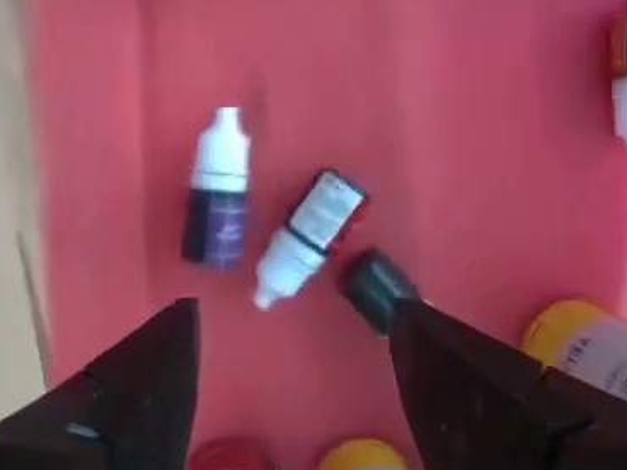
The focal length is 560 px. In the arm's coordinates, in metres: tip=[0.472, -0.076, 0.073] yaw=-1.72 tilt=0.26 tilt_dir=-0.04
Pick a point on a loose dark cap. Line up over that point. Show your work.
Loose dark cap: at (380, 286)
Where the gripper would land: (295, 275)
Gap right in the image ≈ 0.028 m
Gap up in the image ≈ -0.005 m
Image right, in the arm's axes = (cos(yaw), sin(yaw)) = (cos(-1.72), sin(-1.72)) = (-0.149, -0.989)
Image up, in the arm's axes = (-sin(yaw), cos(yaw)) = (0.989, -0.149)
Move = gap right * image right + gap up * image up = 0.028 * (-0.149, -0.989) + (-0.005) * (0.989, -0.149) = (-0.009, -0.027) m
New position = tip + move = (0.472, -0.076) + (-0.009, -0.027) = (0.463, -0.103) m
Distance to move = sqrt((-0.009)^2 + (-0.027)^2) = 0.028 m
Lined up already (within 0.02 m)? 0.028 >= 0.02, so no
